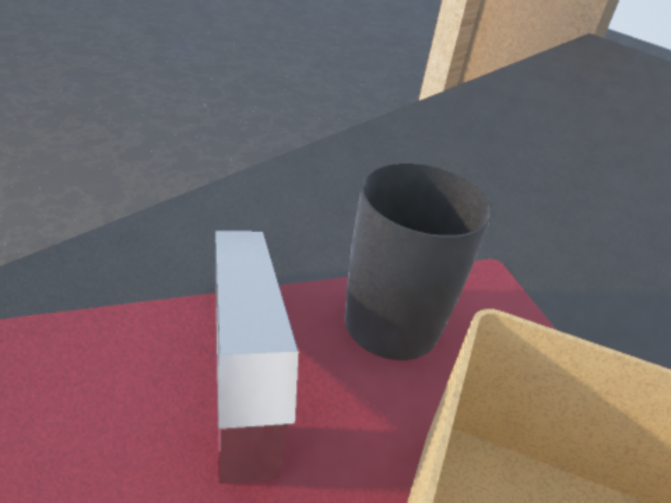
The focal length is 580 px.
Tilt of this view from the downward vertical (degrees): 52°
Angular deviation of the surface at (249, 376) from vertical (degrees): 20°
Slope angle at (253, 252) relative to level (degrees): 20°
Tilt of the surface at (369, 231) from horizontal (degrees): 89°
